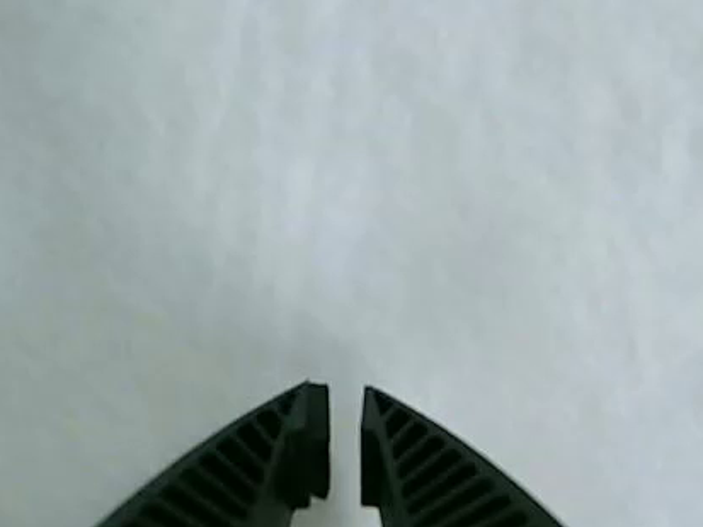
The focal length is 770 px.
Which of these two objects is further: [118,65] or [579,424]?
[118,65]

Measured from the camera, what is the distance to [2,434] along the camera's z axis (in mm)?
157

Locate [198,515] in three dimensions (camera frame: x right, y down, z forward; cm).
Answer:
(-2.0, 3.3, 9.9)

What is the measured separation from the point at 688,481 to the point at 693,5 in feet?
0.271

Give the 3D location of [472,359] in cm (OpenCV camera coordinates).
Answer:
(2.2, 1.8, 13.9)

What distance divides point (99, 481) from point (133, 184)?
6.0 centimetres

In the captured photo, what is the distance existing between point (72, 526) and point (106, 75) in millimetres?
91

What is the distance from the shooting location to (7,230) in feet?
0.526

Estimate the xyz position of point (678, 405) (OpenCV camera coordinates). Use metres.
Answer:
(0.056, 0.024, 0.131)

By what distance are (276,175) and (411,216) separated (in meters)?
0.027

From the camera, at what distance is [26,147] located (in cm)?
16.1

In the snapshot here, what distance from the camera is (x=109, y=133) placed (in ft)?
0.515

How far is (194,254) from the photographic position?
0.151 meters

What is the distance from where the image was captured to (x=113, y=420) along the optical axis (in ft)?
0.501

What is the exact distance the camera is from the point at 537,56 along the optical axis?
14.0 centimetres

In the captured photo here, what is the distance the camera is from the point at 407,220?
0.469ft

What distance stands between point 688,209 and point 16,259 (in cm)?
13.0

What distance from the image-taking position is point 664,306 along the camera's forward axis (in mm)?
133

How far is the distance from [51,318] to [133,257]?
0.84 inches
